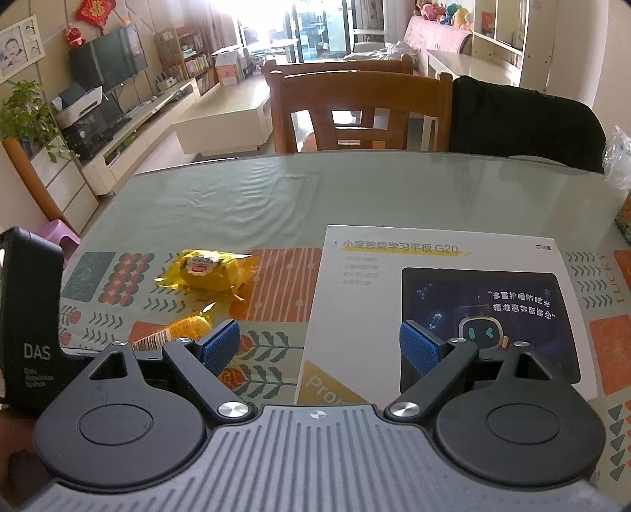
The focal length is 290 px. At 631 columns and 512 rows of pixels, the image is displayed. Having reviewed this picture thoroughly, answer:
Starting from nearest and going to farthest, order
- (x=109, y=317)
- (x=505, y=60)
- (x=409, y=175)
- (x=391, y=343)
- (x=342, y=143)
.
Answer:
(x=391, y=343), (x=109, y=317), (x=409, y=175), (x=342, y=143), (x=505, y=60)

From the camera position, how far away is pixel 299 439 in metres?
0.048

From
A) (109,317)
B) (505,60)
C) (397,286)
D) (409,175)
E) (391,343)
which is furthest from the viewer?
(505,60)

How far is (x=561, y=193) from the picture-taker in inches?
15.22

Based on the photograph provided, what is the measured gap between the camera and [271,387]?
0.253m

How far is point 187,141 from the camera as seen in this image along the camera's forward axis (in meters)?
1.944

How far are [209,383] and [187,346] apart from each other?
0.029m

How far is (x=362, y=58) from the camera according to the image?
2.224 m

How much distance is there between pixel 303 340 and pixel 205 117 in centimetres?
199.4

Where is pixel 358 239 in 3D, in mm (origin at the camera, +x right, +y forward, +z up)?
(35, 266, 13)

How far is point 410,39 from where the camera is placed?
2273 mm

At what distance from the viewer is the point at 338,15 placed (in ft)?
9.768

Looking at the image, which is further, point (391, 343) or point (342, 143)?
point (342, 143)

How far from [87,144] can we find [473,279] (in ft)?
8.788

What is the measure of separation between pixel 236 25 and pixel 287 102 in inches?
148.38

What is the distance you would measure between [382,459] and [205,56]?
4429mm

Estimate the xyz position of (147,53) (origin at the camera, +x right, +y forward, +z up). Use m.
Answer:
(-2.030, 2.380, 2.357)

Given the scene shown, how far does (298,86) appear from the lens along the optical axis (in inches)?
22.35

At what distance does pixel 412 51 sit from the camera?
1.997 meters

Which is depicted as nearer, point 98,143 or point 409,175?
point 409,175

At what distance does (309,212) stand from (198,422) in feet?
1.207

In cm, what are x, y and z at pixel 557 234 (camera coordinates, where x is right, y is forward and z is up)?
(35.4, 33.1, 2.9)

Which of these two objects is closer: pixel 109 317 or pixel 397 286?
pixel 397 286
